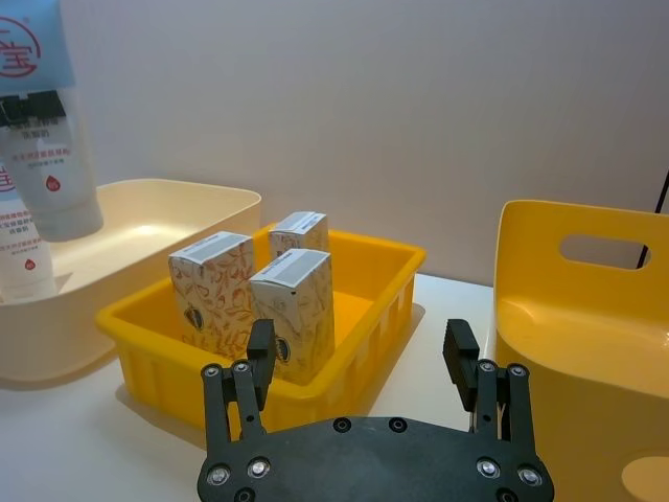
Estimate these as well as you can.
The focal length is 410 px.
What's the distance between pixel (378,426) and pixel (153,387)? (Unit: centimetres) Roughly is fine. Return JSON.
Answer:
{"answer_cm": 23}
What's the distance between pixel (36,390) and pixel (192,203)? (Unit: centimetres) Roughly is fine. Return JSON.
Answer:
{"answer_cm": 35}
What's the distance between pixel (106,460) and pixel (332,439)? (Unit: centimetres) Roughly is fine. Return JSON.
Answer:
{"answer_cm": 22}
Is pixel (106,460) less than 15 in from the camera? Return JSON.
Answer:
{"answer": true}
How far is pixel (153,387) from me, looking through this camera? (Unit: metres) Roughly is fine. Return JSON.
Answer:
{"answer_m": 0.29}
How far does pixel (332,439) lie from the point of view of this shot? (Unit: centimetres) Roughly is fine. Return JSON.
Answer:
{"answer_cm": 12}
